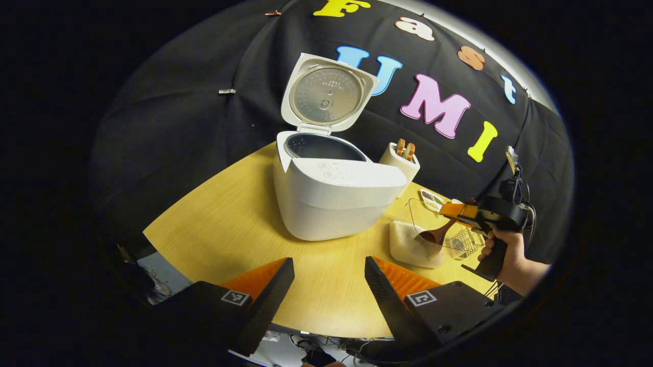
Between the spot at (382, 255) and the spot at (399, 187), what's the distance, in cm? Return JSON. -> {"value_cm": 19.3}
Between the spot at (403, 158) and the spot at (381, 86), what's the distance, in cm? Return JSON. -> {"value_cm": 42.9}
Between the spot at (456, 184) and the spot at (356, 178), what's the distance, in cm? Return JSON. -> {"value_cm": 90.6}
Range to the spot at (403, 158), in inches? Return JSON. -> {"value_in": 21.2}
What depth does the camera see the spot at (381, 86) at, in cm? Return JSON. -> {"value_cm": 60.5}
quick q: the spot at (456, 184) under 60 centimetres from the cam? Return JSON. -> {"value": false}
